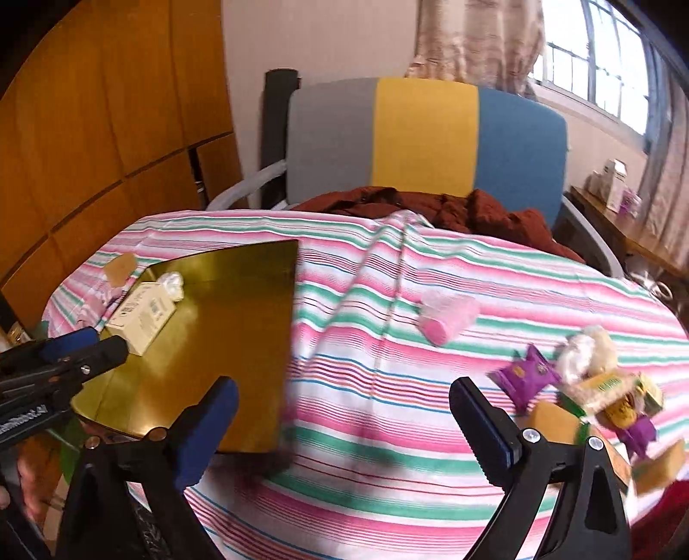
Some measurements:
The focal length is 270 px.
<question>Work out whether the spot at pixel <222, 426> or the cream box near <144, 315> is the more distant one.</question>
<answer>the cream box near <144, 315></answer>
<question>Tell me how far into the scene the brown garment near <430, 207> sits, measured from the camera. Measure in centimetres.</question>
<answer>79.4 cm</answer>
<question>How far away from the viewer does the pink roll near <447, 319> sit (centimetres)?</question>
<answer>26.3 cm</answer>
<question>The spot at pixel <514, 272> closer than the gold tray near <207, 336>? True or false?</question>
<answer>false</answer>
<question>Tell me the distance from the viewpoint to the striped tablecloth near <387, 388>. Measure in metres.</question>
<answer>0.241 m</answer>
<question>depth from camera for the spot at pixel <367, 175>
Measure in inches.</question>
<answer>36.6 in</answer>
